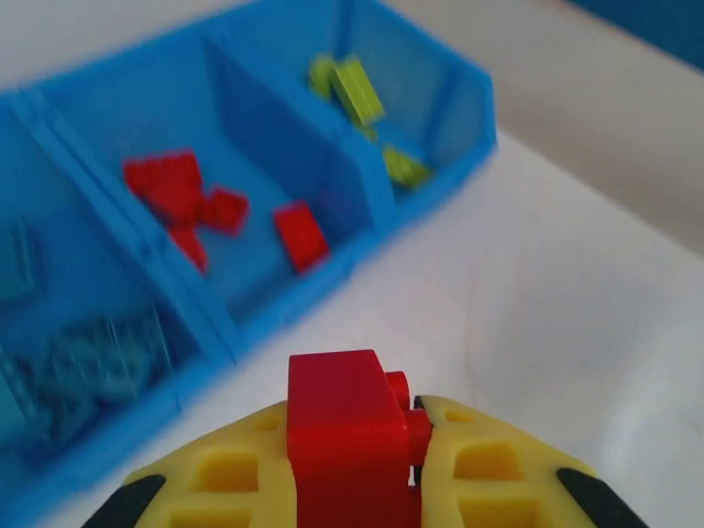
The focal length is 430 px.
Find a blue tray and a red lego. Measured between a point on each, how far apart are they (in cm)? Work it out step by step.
Blue tray: pixel (101, 281), depth: about 34.7 cm
Red lego: pixel (301, 235), depth: about 37.3 cm
Gap across the image: about 16.4 cm
Depth gap = 37.3 - 34.7 = 2.6 cm
Total distance = sqrt(gap across the image^2 + depth gap^2) = sqrt(16.4^2 + 2.6^2) = 16.6 cm
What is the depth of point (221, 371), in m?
0.281
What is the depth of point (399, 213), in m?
0.354
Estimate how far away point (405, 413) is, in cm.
8.2
